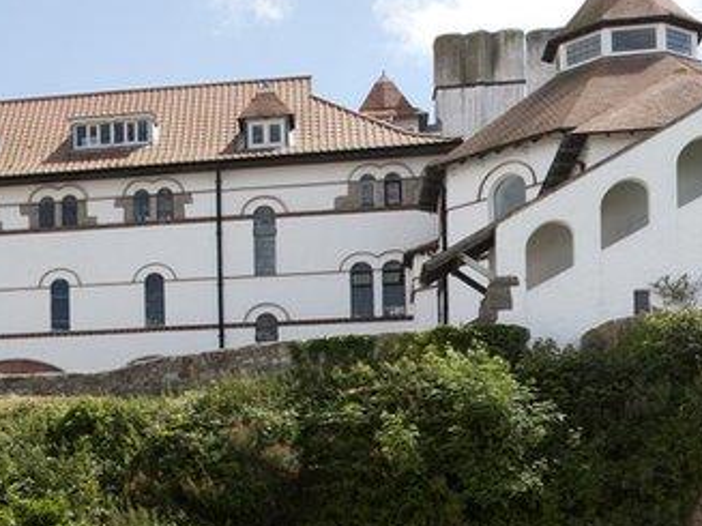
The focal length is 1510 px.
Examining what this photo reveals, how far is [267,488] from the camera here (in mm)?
27061

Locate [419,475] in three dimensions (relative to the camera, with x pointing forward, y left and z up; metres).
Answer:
(26.30, -1.18, -3.70)

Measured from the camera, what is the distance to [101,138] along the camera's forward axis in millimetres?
48190

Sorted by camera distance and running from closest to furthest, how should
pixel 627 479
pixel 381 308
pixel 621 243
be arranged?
pixel 627 479 → pixel 621 243 → pixel 381 308

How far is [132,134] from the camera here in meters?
48.1

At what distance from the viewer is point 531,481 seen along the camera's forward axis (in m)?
25.9

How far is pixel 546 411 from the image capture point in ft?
89.9

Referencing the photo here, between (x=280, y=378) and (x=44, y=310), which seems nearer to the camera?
(x=280, y=378)

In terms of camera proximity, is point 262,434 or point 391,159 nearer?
point 262,434

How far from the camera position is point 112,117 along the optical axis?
48.1 metres

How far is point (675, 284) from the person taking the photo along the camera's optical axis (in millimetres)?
31556

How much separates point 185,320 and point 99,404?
1671 cm

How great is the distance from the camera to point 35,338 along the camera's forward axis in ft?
151

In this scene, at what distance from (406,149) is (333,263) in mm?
4028

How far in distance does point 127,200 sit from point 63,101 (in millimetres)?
6485

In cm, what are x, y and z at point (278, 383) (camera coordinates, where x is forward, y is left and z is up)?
(2905, 142, -232)

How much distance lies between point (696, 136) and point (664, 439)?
8211 mm

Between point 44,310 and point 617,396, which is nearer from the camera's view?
point 617,396

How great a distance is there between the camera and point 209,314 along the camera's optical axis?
150ft

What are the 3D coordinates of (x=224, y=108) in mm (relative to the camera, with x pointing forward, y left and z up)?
(49293, 4167, 5060)

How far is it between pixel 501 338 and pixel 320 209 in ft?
55.2

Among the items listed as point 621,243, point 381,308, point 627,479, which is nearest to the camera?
point 627,479

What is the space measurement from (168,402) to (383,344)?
434 cm
